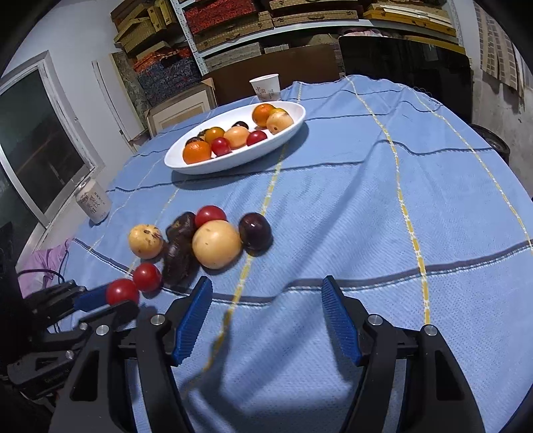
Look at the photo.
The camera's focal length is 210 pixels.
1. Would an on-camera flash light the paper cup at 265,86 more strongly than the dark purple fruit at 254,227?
no
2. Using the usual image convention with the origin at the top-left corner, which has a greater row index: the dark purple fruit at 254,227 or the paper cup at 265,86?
the dark purple fruit
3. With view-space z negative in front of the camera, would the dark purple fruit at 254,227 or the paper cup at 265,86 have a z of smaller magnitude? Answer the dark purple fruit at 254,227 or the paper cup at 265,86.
the dark purple fruit
